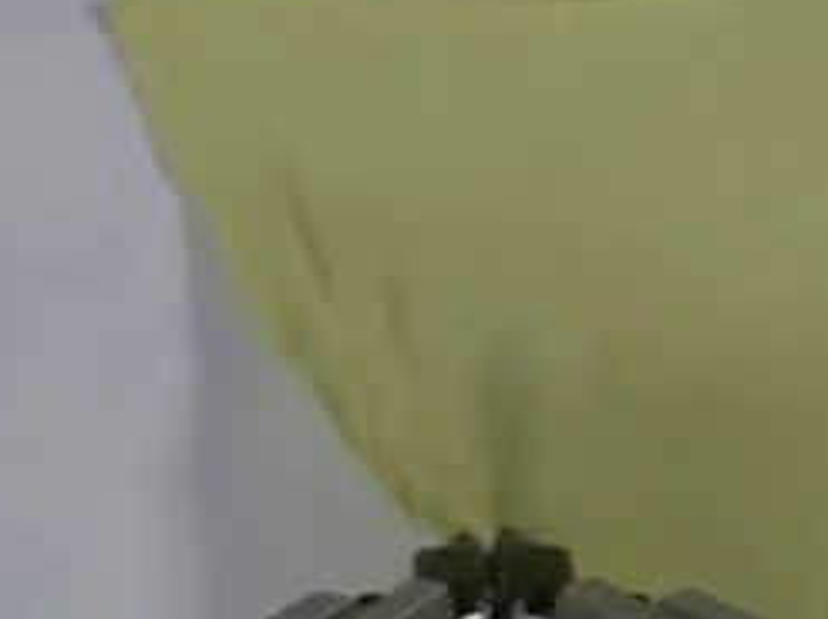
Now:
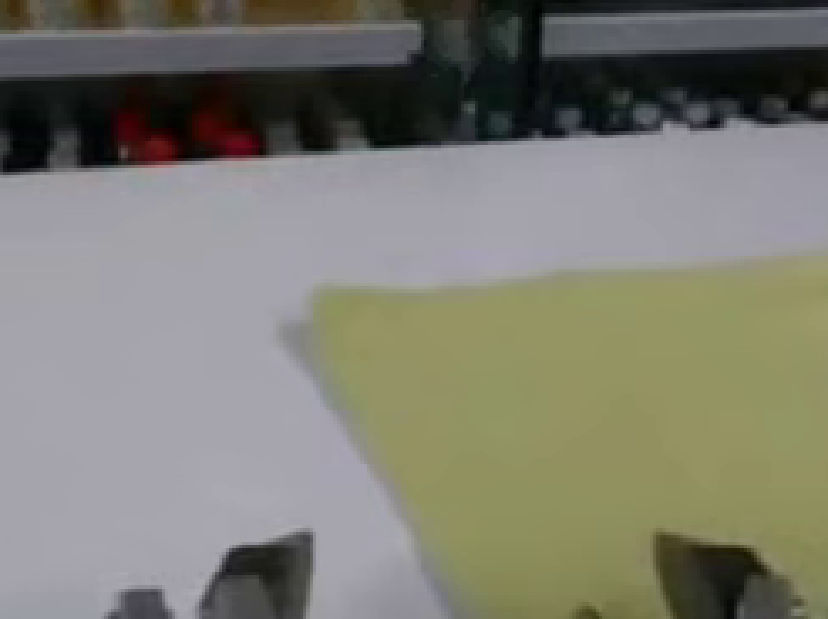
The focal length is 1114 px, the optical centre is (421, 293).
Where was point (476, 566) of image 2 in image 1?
[178, 165]
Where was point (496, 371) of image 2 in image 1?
[238, 49]
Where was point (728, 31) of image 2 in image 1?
out of view
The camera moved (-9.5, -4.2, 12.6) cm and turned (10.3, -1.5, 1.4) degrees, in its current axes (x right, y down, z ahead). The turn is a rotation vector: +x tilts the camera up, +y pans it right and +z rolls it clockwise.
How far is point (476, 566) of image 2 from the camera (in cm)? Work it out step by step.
Match in image 1: (178, 165)
Lens distortion: small
Without the rotation = (178, 165) rotated by (-10.3, 1.5, -1.4) degrees = (209, 372)
Parallax in x = 209 - 476 = -267 px
Pixels from centre = 209 - 421 = -212 px
Depth = (focal length · move right - pixels from centre · move ahead) / parallax = (1114 · (-9.5) - (-212) · 12.6) / (-267) = (-10583 - (-2671.2)) / (-267) = -7911.8 / (-267) = 29.6 cm
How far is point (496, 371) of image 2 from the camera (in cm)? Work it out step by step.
Match in image 1: (238, 49)
Lens distortion: small
Without the rotation = (238, 49) rotated by (-10.3, 1.5, -1.4) degrees = (268, 258)
Parallax in x = 268 - 496 = -228 px
Pixels from centre = 268 - 421 = -153 px
Depth = (focal length · move right - pixels from centre · move ahead) / parallax = (1114 · (-9.5) - (-153) · 12.6) / (-228) = (-10583 - (-1927.8)) / (-228) = -8655.2 / (-228) = 38.0 cm
